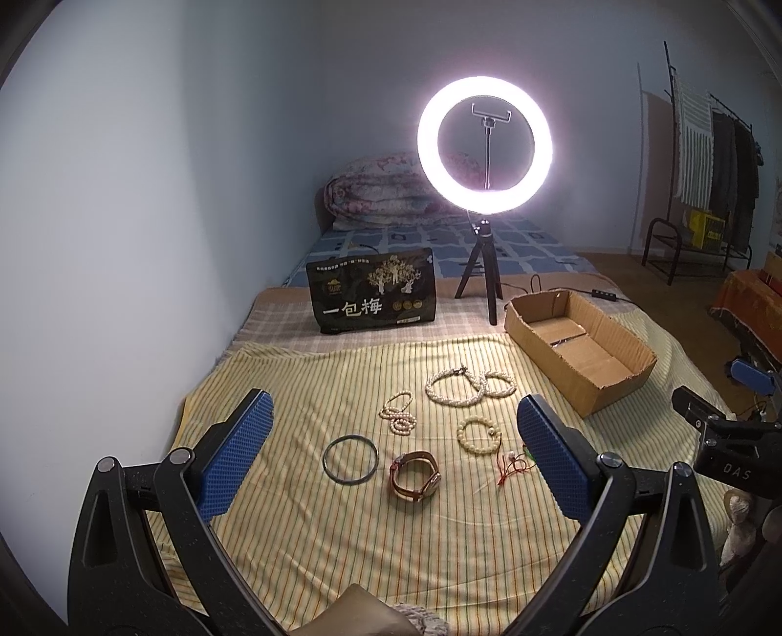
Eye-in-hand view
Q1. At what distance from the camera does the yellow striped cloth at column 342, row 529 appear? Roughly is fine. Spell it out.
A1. Twenty-six centimetres

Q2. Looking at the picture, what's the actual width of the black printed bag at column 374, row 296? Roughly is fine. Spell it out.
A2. Fourteen centimetres

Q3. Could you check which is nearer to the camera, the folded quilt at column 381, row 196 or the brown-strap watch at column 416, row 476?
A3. The brown-strap watch

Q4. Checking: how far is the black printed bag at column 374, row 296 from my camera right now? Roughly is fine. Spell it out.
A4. Fifty-seven centimetres

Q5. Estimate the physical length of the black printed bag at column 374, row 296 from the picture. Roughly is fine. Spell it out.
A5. Twenty-four centimetres

